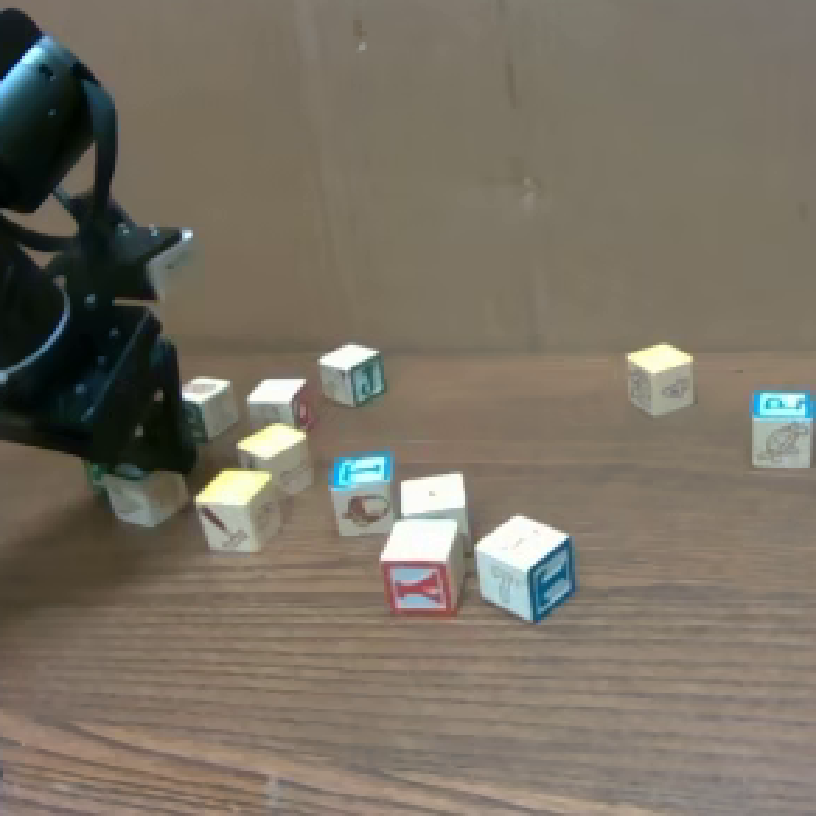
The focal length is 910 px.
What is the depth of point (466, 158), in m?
0.610
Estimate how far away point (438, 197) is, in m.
0.629
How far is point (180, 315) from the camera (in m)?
0.748
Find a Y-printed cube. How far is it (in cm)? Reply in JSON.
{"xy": [525, 548], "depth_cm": 38.7}
